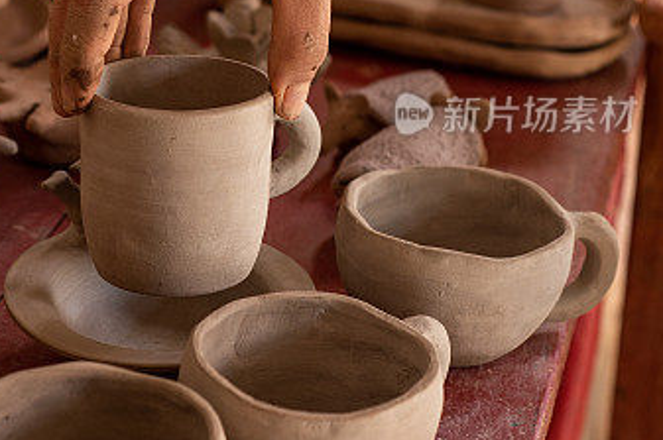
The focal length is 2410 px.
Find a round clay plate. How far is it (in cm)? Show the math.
Location: (119, 315)
Endpoints: (8, 307), (311, 283)
Size in pixels = √((311 - 8)² + (307 - 283)²) = 304 px
Actual size ≈ 12.6 cm
Distance = focal length · actual size / size in pixels = 2410 · 12.6 / 304 = 99.9 cm
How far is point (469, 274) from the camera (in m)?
0.953
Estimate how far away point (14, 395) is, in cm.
86.9
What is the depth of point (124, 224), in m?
0.957
